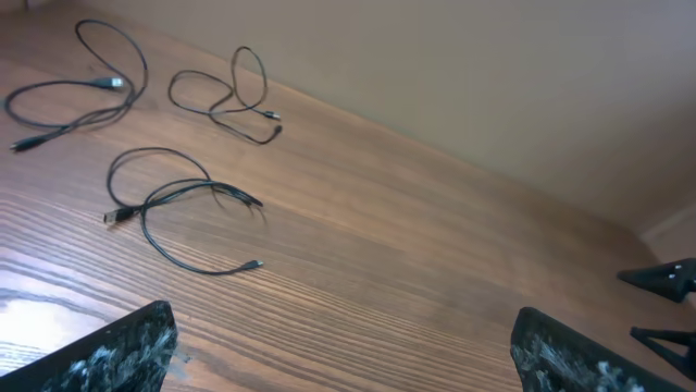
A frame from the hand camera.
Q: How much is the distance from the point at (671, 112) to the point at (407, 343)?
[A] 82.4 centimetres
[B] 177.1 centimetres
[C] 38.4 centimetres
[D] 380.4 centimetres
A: A
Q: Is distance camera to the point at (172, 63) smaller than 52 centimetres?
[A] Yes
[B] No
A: B
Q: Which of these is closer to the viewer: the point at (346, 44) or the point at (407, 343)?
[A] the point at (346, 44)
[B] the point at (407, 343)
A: B
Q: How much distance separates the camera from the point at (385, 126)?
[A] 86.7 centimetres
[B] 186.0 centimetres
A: A
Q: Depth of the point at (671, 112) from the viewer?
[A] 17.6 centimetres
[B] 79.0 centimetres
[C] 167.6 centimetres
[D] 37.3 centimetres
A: B
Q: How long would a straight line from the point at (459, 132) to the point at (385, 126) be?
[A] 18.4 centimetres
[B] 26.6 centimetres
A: A
